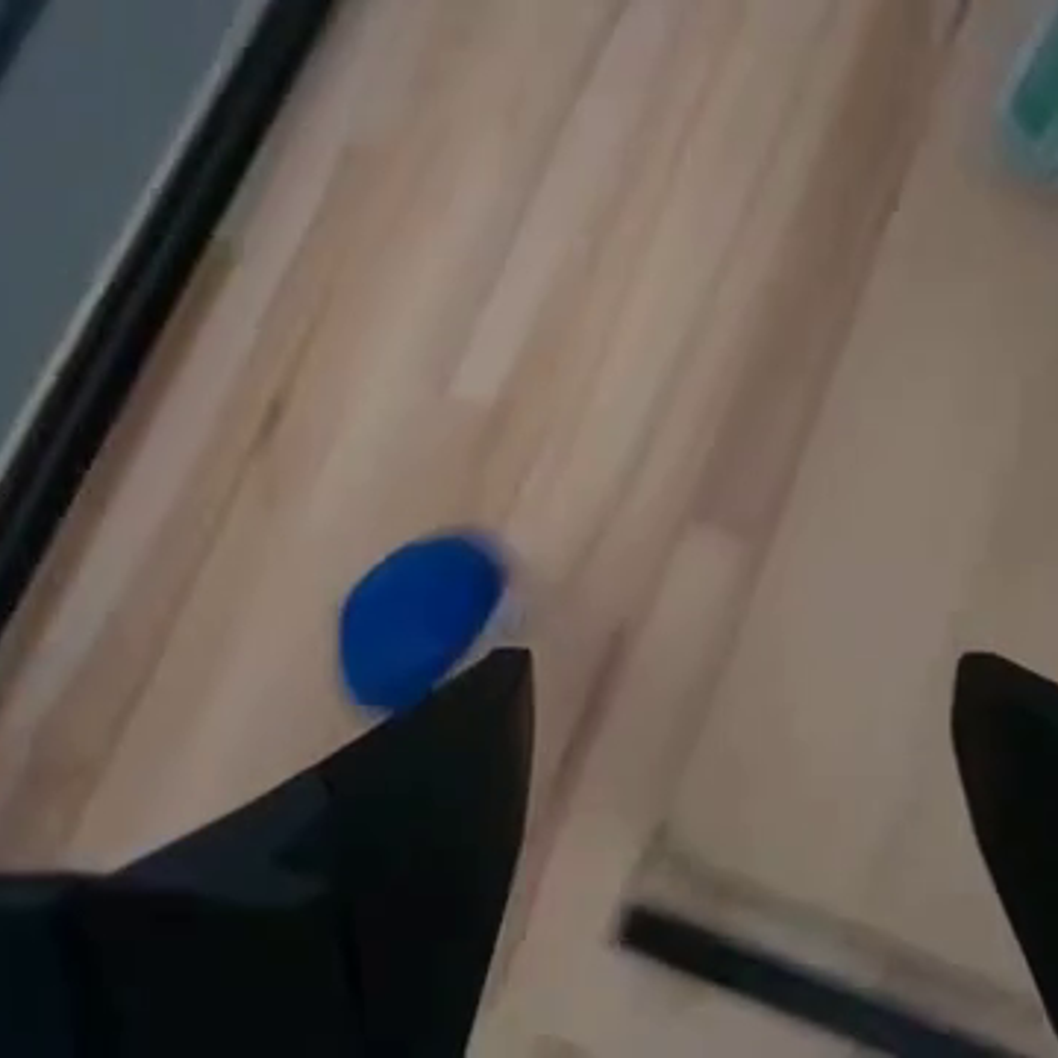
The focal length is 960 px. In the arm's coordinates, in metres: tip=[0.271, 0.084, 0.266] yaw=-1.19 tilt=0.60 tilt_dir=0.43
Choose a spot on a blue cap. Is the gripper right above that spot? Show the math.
Blue cap: pixel (421, 601)
Going straight down, the gripper lands at: (731, 758)
Offset right in the picture ~ -0.098 m
Offset up in the picture ~ 0.048 m
Picture right, in the arm's axes = (cos(yaw), sin(yaw)) = (cos(-1.19), sin(-1.19)) = (0.372, -0.928)
Picture up, in the arm's axes = (-sin(yaw), cos(yaw)) = (0.928, 0.372)
Move = offset right * picture right + offset up * picture up = -0.098 * (0.372, -0.928) + 0.048 * (0.928, 0.372) = (0.008, 0.109) m
Goal = tip + move = (0.271, 0.084) + (0.008, 0.109) = (0.279, 0.193) m
Distance to move = sqrt(0.008**2 + 0.109**2) = 0.109 m
Lined up (within 0.02 m)? 0.109 >= 0.02, so no
